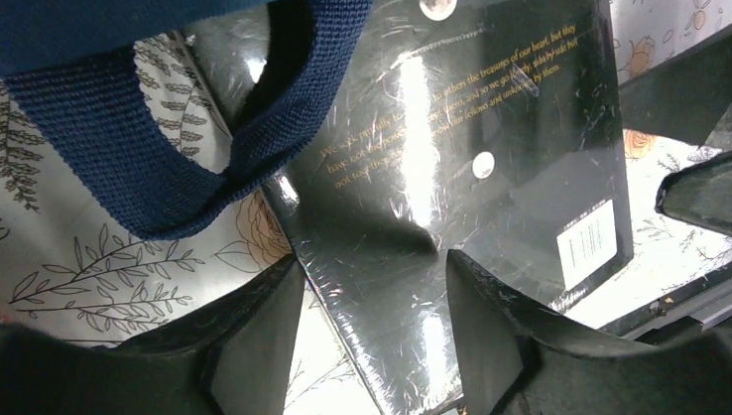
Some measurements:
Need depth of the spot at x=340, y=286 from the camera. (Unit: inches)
5.7
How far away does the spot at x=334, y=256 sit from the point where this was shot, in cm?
14.0
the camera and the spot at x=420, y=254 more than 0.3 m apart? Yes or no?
No.
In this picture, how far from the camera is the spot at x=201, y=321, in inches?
3.3
